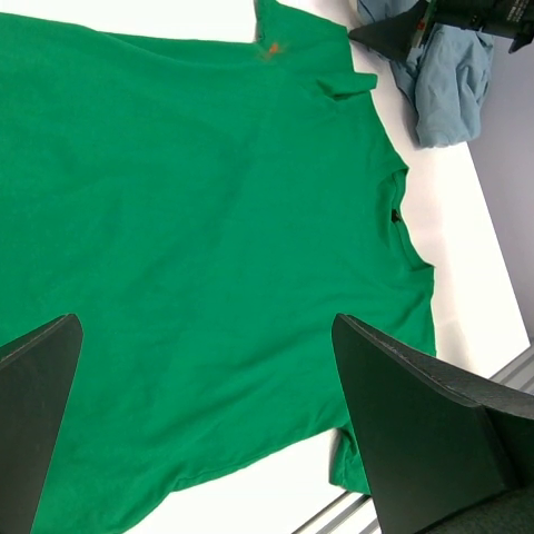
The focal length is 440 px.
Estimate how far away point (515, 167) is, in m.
0.755
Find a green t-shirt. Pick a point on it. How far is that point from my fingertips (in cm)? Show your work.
Where the fingertips would meet: at (204, 324), depth ≈ 14.9 cm
Green t-shirt: at (193, 195), depth ≈ 40.0 cm
Ahead = object depth − fingertip depth = 40.0 − 14.9 = 25.1 cm
Right of the fingertips ≈ -1.3 cm
Down from the fingertips ≈ -8.9 cm
Distance = √(ahead² + right² + down²) = √(25.1² + (-1.3)² + (-8.9)²) = 26.7 cm
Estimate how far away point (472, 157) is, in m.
0.803
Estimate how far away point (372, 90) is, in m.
0.616
